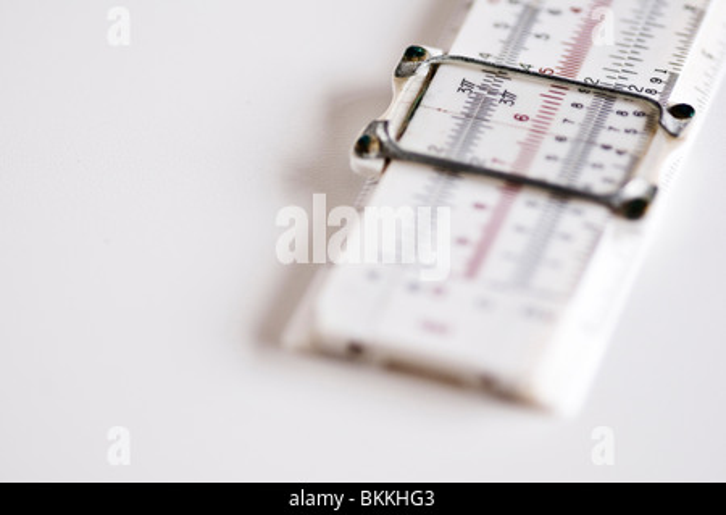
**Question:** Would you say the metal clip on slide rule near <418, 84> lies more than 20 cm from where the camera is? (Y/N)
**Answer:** Y.

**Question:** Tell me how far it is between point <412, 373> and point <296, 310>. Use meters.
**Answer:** A string stretched from point <412, 373> to point <296, 310> would measure 0.019 m.

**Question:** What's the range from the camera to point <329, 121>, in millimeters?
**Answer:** Relative to the camera, point <329, 121> sits at a depth of 276 mm.

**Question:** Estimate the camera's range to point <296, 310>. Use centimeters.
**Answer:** The z-distance from the camera to point <296, 310> is 24.6 cm.

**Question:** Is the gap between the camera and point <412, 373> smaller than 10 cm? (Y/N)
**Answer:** N.

